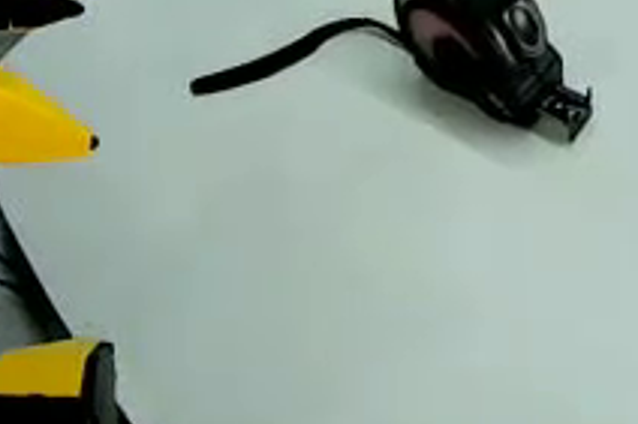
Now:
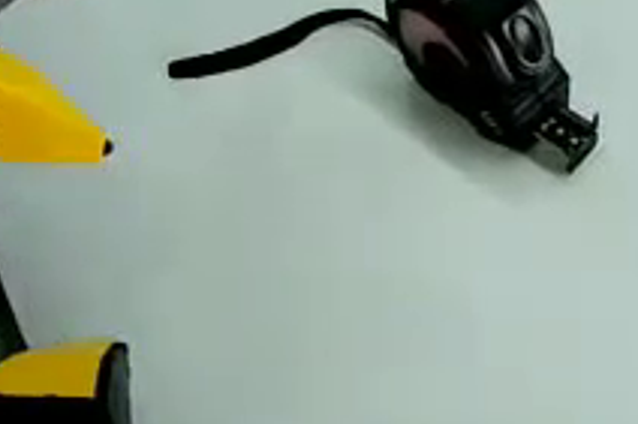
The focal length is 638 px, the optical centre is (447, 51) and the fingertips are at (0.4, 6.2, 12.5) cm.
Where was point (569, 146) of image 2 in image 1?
[568, 118]
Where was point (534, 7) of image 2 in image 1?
out of view
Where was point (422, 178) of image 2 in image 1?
[436, 164]
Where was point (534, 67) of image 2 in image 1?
[532, 50]
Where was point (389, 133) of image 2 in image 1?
[404, 124]
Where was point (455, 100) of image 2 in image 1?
[463, 88]
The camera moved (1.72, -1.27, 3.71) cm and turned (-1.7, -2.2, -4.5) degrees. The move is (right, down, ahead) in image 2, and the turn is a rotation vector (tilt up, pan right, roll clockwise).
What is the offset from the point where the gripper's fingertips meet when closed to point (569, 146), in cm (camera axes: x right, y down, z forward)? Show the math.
In image 1: (568, 118)
Lens distortion: small
Without the rotation = (568, 118) rotated by (1.7, 2.2, 4.5) degrees = (588, 110)
Shift in y = 110 − 146 = -36 px
Pixels from centre = 110 − 51 = 59 px
Depth = (focal length × move down − pixels from centre × move ahead) / shift = (638 × (-1.27) − 59 × 3.71) / (-36) = (-810.26 − 218.89) / (-36) = -1029.15 / (-36) = 28.6 cm
Right of the camera ≈ 5.6 cm
Down from the camera ≈ 4.4 cm
Offset = (right, down, depth) − fingertips = (5.6, 4.4, 28.6) − (0.4, 6.2, 12.5) = (5.2, -1.8, 16.1) cm
If I closed now, would that point be between the fingertips? no
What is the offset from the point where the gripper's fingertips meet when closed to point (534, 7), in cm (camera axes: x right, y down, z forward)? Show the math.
In image 1: out of view, so can't triangulate
Estimated depth ≈ 27.9 cm
Right of the camera = (x − centre x) × depth / focal length = (534 − 447) × 27.9 / 638 = 3.8 cm
Down from the camera = (y − centre y) × depth / focal length = (7 − 51) × 27.9 / 638 = -1.9 cm
Offset = (right, down, depth) − fingertips = (3.8, -1.9, 27.9) − (0.4, 6.2, 12.5) = (3.4, -8.1, 15.4) cm
If I closed now, would that point be between the fingertips? no
